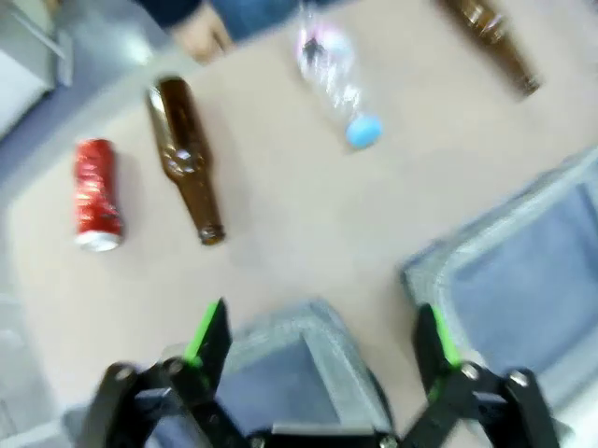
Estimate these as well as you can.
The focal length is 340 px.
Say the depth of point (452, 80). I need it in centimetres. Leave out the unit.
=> 33.5
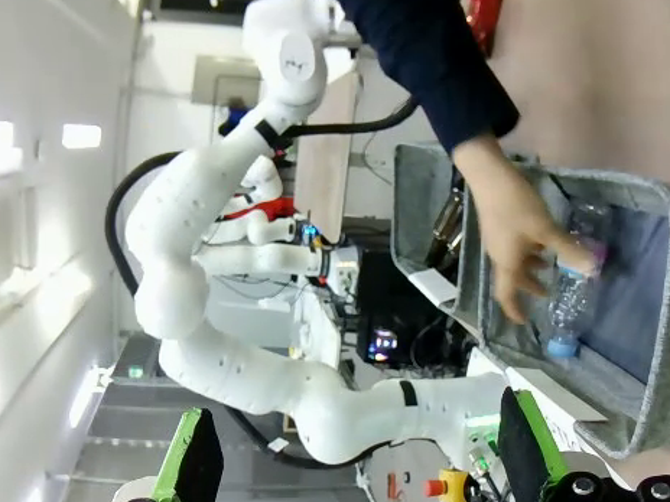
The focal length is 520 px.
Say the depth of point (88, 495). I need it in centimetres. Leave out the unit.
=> 313.8
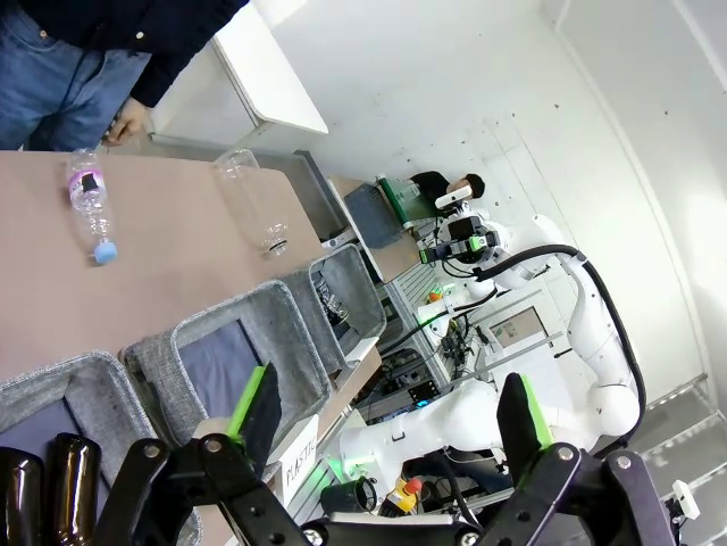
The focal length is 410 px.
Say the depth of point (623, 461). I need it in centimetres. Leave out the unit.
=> 8.3
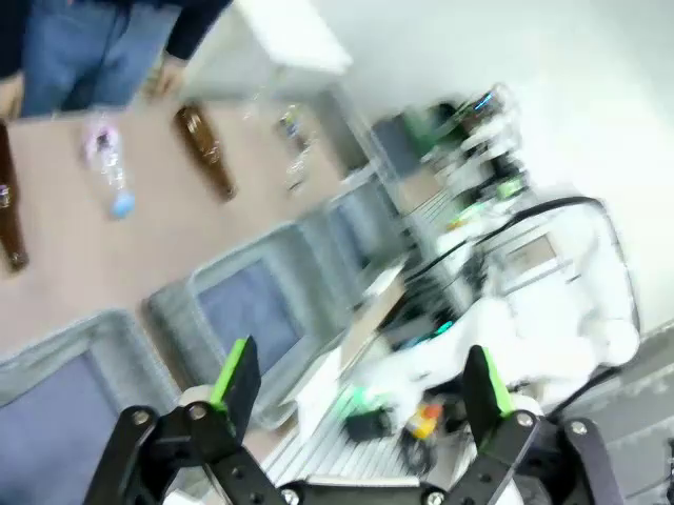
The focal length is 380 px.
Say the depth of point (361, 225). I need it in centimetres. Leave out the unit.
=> 97.7
